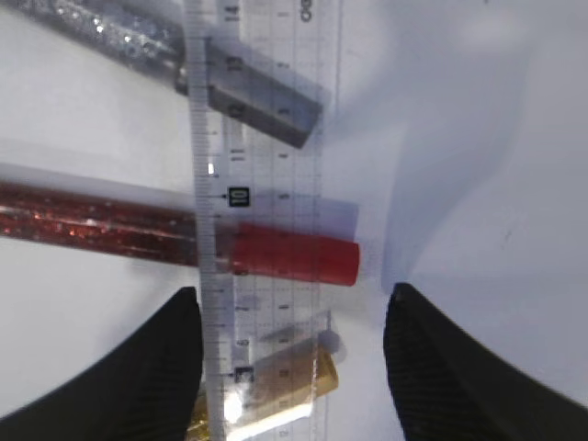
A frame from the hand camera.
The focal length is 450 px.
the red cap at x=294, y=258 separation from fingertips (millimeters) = 12
